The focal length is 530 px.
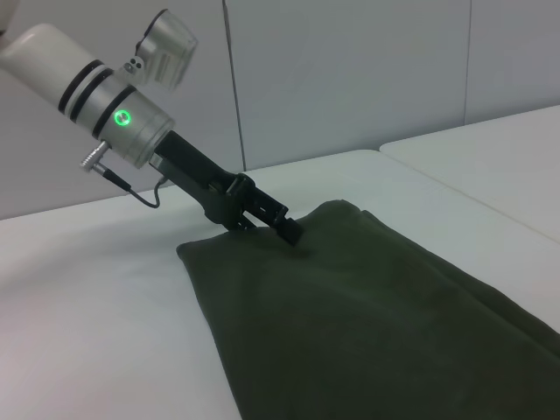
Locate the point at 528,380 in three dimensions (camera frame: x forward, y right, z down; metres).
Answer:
(0.344, 0.156, 0.109)

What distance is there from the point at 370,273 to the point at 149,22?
0.416 m

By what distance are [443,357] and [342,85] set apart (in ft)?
1.654

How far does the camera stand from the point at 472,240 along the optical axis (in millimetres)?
528

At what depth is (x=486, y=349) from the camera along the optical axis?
37.4 centimetres

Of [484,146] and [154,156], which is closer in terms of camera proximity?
[154,156]

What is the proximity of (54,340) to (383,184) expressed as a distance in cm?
42.6

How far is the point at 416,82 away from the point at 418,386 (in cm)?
58.9

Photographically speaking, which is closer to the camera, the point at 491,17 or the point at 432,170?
the point at 432,170

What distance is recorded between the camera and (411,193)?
650mm

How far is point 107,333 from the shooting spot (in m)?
0.437

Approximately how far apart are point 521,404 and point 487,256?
19.2cm

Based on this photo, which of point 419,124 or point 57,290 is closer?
point 57,290

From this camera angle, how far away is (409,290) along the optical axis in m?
0.446

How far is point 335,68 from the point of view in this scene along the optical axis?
768 millimetres

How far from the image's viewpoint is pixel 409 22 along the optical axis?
0.782m

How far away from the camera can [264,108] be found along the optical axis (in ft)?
2.465

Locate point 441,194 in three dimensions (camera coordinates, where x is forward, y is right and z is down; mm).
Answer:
(639, 188, -20)

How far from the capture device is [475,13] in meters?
0.819

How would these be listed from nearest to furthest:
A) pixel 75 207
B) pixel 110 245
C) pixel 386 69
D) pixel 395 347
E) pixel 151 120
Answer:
pixel 395 347
pixel 151 120
pixel 110 245
pixel 75 207
pixel 386 69

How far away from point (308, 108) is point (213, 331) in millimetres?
445

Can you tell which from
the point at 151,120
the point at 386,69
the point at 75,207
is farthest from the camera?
the point at 386,69

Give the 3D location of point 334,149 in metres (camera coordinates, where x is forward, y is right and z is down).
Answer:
(0.822, 0.077, -0.096)
